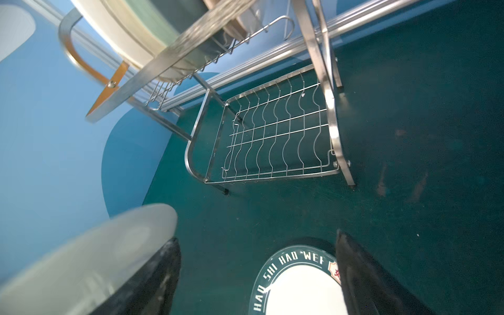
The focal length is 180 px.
The gripper backs away from the teal lettered-rim plate at pixel 300,289 by moving to the left.
To line up with the gripper, the dish rack at pixel 272,136 should be shifted sideways, as seen in the image, to the left.
the depth move for the teal lettered-rim plate at pixel 300,289 to reach the dish rack at pixel 272,136, relative to the camera, is farther
The vertical direction in the picture that takes the teal lettered-rim plate at pixel 300,289 to the dish rack at pixel 272,136 is up.
